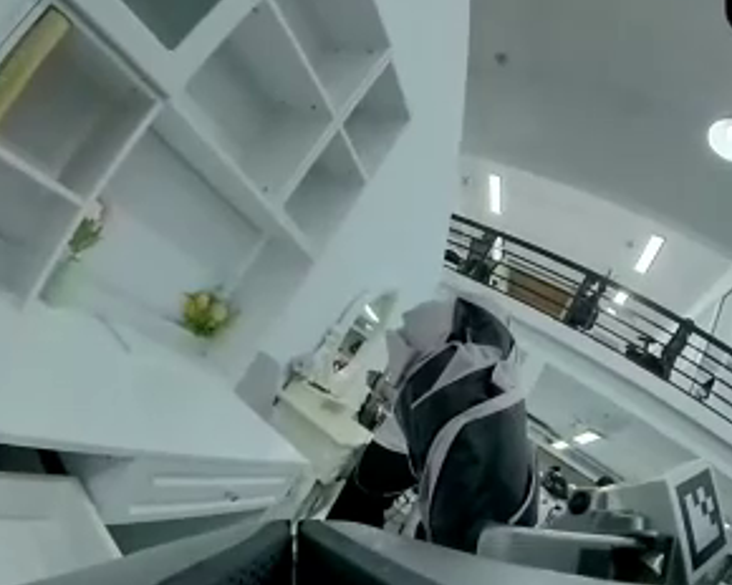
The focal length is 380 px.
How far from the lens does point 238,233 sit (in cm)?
132.4

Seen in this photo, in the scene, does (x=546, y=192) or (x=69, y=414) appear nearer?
(x=69, y=414)

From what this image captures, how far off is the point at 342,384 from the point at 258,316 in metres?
1.239

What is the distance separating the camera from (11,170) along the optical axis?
0.638m

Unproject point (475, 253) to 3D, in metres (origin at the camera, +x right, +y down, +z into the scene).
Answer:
(1.708, -0.618, 5.995)

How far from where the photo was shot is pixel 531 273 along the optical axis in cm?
574.4

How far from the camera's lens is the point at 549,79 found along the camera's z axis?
15.684ft

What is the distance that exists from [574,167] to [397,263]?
14.330 ft

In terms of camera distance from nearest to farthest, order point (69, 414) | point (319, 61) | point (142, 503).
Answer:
point (69, 414) → point (142, 503) → point (319, 61)

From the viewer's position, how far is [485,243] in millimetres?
6029

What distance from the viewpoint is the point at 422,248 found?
8.893 ft

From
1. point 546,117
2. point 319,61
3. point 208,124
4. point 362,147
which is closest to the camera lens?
point 208,124

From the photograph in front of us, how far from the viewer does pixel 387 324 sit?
266.9cm

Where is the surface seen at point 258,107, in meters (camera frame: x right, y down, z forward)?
(-0.329, -0.612, 1.158)

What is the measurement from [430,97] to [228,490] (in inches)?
80.95

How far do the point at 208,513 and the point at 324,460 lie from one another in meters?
1.077

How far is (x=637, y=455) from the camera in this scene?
503.1cm

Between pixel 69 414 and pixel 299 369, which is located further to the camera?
pixel 299 369

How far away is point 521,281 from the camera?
581.7cm

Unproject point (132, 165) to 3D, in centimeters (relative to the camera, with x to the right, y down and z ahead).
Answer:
(-61.9, -36.7, 90.1)

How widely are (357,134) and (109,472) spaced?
4.523ft

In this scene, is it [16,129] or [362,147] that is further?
[362,147]

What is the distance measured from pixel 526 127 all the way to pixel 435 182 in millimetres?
3930
